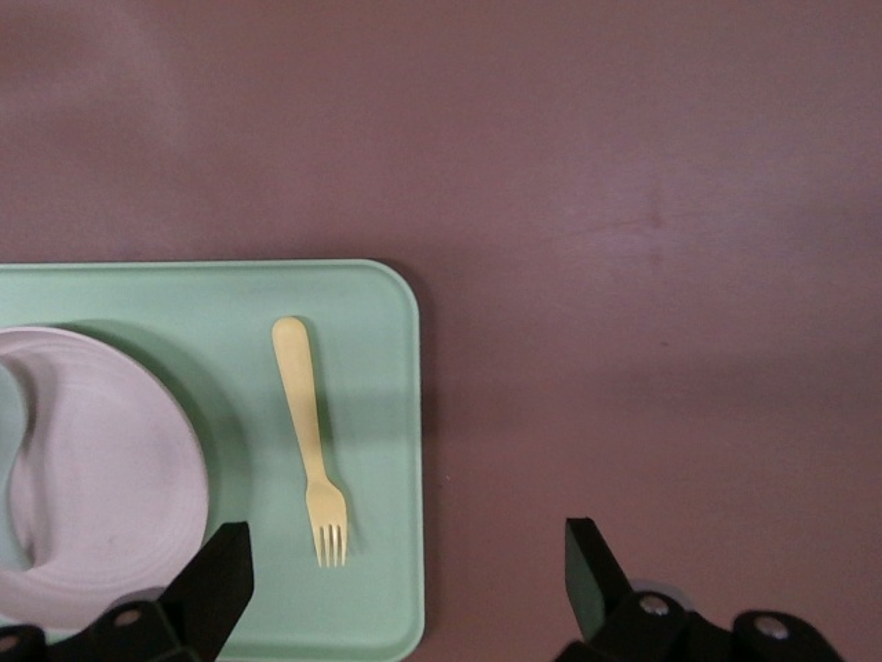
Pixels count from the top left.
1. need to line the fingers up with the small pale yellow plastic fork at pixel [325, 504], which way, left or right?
left
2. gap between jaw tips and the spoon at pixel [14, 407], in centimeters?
30.3
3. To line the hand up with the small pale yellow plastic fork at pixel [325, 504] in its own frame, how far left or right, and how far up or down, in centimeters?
left by 6.3 and down by 6.9
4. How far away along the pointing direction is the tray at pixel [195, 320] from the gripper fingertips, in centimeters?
17.3
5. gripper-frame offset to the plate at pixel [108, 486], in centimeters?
left by 20.8, down by 6.1 and forward by 17.9
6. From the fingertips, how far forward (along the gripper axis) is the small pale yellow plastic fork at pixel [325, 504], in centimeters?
17.0
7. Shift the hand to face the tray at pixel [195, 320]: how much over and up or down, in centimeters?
left by 14.2 and up by 4.8
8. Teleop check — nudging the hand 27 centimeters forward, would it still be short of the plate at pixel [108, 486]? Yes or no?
No
